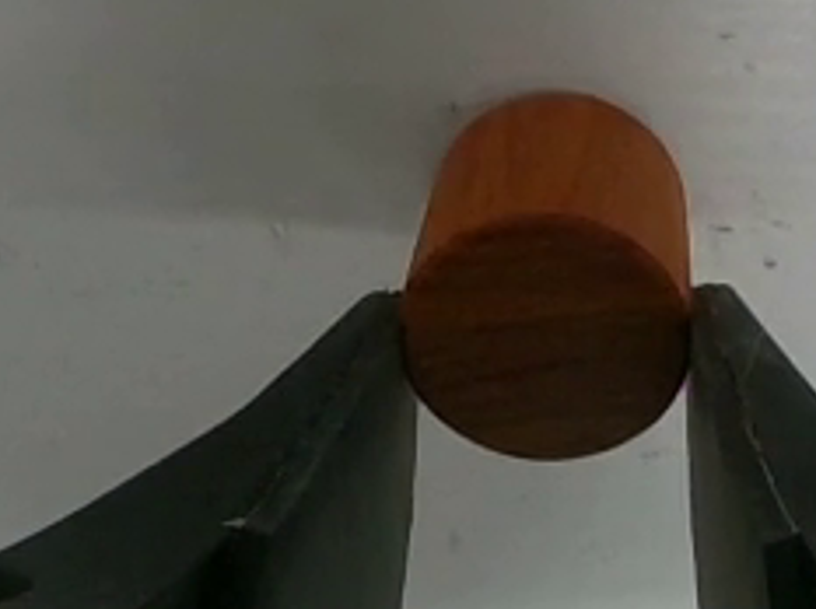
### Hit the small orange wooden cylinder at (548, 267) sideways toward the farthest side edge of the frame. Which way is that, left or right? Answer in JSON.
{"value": "left"}

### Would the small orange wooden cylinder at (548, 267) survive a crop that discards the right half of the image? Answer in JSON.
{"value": "no"}

